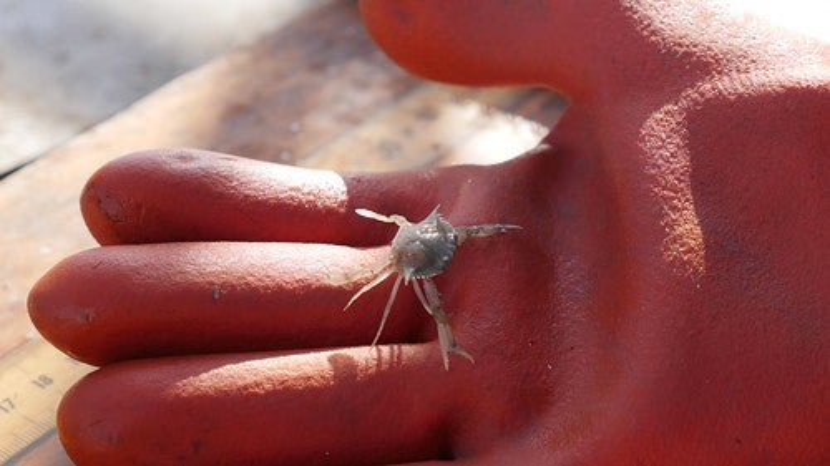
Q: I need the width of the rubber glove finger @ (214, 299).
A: 22 mm
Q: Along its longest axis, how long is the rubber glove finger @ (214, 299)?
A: 80 mm
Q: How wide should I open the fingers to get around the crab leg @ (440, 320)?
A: 3 mm
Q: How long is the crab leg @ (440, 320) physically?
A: 21 mm
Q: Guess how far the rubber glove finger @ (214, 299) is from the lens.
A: 339 mm
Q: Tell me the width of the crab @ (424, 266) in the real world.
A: 35 mm
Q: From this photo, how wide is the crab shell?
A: 15 mm
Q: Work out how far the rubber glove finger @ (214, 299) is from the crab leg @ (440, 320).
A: 47 mm
